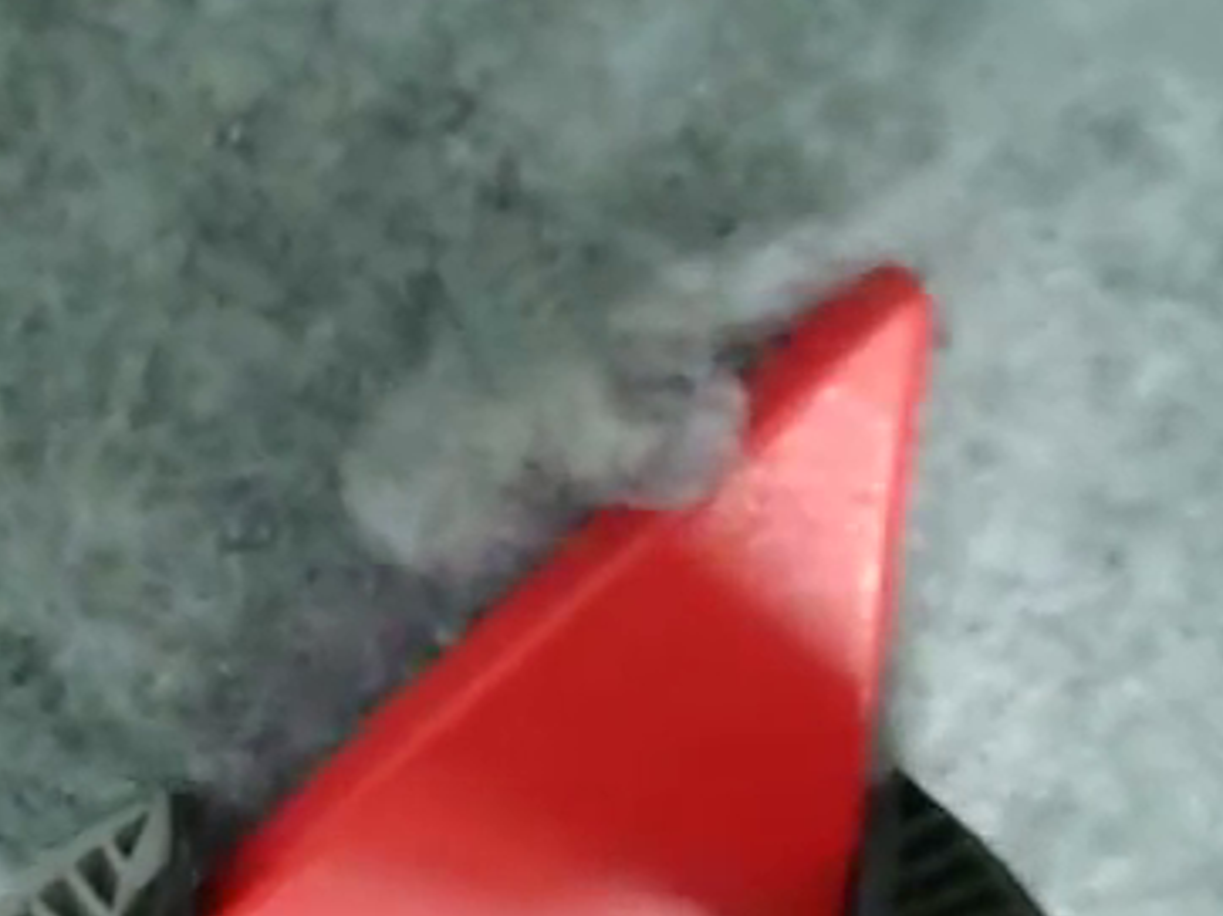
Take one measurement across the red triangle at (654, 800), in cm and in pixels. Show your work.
Real size ≈ 4.0 cm
Endpoints: (335, 758), (857, 828)
Size in the image = sqrt((857 - 335)^2 + (828 - 758)^2) = 527 px
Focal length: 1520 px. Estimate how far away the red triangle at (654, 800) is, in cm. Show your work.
Depth = focal length * real size / size in the image = 1520 * 4.0 / 527 = 11.5 cm
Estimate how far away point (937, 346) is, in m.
0.105
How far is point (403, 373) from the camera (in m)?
0.106
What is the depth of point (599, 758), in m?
0.112
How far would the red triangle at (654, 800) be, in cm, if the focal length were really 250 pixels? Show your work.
Depth = focal length * real size / size in the image = 250 * 4.0 / 527 = 1.9 cm
